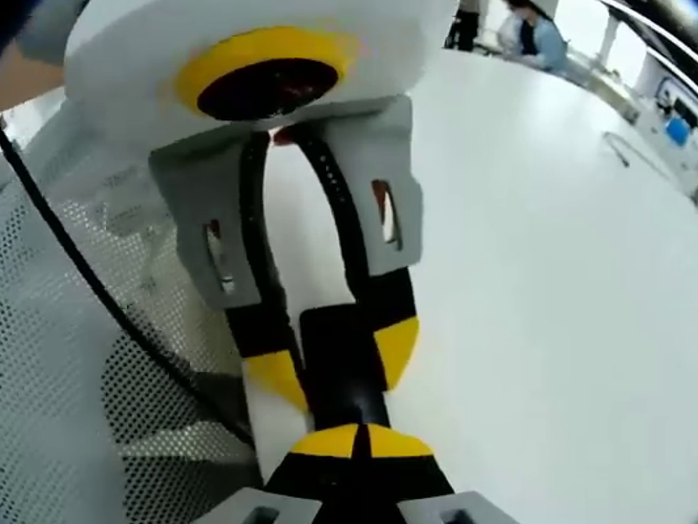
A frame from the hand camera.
Measure how far the remote @ x=342, y=392 and the point at x=514, y=290 are from each other.
Answer: They're about 13.2 cm apart.
Measure how far the point at x=404, y=353 and the point at x=554, y=284 are from each other.
Answer: They're about 14.4 cm apart.
Measure how far the point at x=523, y=279 and the point at x=472, y=448 are from each other.
Answer: They're about 11.9 cm apart.
